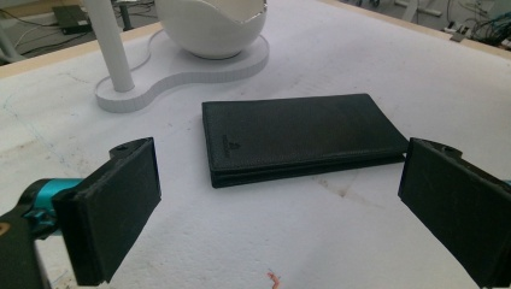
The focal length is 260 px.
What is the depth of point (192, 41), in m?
0.302
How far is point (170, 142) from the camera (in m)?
0.245
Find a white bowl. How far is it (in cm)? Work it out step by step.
Position in the image: (213, 27)
Endpoints: (164, 29), (260, 29)
Size in the image = 260 - 164 = 96 px
True size ~ 11.4 cm
Depth = focal length * true size / size in the image = 260 * 11.4 / 96 = 30.9 cm
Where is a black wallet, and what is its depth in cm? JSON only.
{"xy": [277, 139], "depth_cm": 23.3}
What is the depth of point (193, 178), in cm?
21.8
